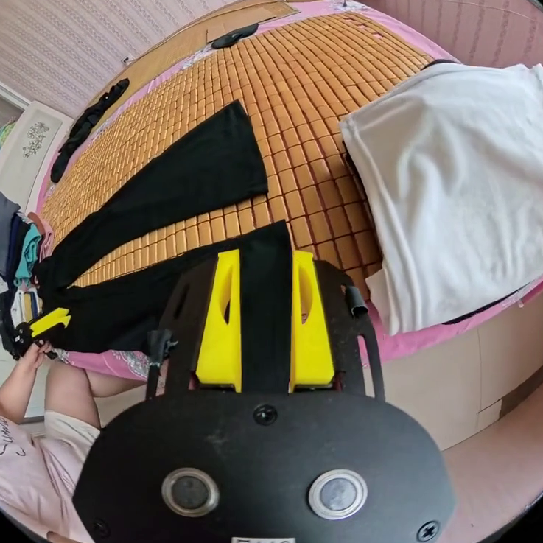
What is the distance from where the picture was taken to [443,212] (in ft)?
0.387

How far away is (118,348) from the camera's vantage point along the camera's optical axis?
1.001ft

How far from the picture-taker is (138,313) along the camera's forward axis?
0.305 metres

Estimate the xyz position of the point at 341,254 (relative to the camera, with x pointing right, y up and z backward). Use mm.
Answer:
(77, 18, -221)

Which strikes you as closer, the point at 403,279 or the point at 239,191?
the point at 403,279

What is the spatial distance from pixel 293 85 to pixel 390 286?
38.3 cm

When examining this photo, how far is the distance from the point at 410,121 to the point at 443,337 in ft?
0.784

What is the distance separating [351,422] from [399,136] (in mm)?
185

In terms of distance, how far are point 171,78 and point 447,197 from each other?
81.9 centimetres

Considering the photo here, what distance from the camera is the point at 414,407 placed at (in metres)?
0.564

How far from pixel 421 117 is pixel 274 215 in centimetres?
19.2

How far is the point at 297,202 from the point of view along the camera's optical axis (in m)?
0.246

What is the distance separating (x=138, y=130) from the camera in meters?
0.426

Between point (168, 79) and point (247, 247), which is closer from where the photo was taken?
point (247, 247)

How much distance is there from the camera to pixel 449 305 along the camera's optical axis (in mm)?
128

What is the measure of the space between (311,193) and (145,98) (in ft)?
2.416

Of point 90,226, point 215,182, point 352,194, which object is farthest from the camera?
point 90,226

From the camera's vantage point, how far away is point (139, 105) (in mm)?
479

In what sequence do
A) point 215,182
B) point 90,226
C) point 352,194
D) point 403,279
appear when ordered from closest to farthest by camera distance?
point 403,279
point 352,194
point 215,182
point 90,226

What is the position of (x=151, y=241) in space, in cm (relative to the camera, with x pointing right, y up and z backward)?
(-20.9, 4.9, -32.2)

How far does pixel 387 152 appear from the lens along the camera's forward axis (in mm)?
139

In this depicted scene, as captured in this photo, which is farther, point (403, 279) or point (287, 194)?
point (287, 194)

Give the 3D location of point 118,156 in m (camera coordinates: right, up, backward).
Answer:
(-0.441, 0.320, -0.438)
